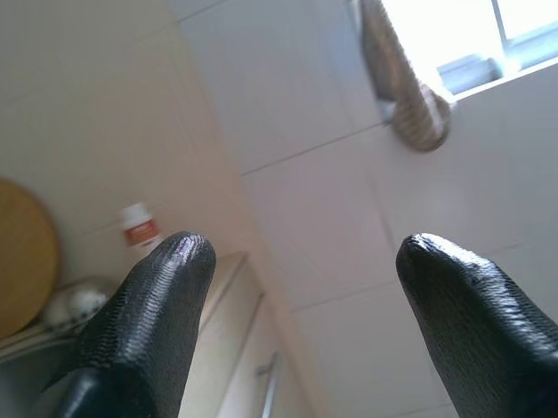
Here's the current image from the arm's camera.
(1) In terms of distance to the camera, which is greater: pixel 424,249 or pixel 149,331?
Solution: Pixel 424,249 is the more distant one.
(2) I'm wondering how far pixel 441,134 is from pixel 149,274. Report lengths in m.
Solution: My estimate is 0.496 meters.
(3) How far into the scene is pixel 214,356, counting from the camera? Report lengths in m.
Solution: I'd estimate 0.384 meters.
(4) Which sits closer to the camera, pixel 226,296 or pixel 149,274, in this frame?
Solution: Looks like pixel 149,274.
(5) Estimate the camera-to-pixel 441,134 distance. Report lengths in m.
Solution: Estimated at 0.487 meters.
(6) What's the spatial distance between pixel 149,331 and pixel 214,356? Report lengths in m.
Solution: ~0.353 meters
